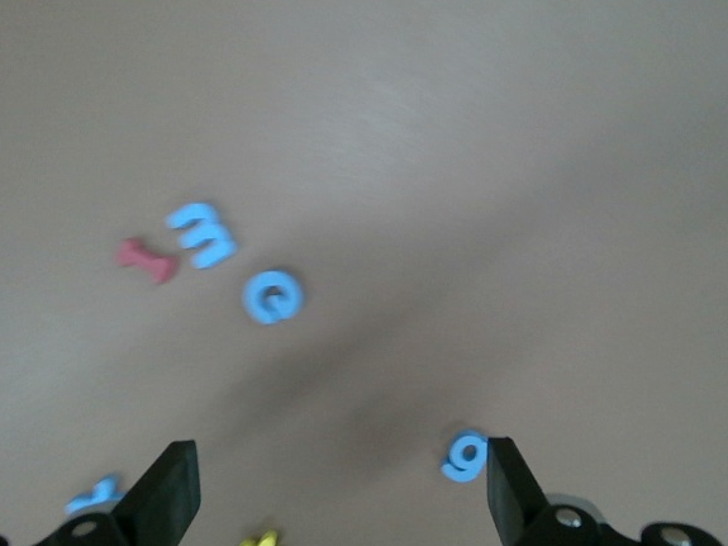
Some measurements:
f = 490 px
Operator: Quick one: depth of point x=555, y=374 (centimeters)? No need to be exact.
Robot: About 33 cm.
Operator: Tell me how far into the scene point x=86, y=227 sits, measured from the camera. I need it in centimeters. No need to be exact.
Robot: The camera is 31 cm from point x=86, y=227.
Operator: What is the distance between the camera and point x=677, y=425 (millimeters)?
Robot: Its depth is about 333 mm.
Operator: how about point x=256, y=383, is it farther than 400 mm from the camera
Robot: no
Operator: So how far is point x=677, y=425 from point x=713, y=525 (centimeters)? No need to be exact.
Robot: Somewhere around 8 cm.
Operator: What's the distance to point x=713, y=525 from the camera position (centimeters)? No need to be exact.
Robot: It's 35 cm away.
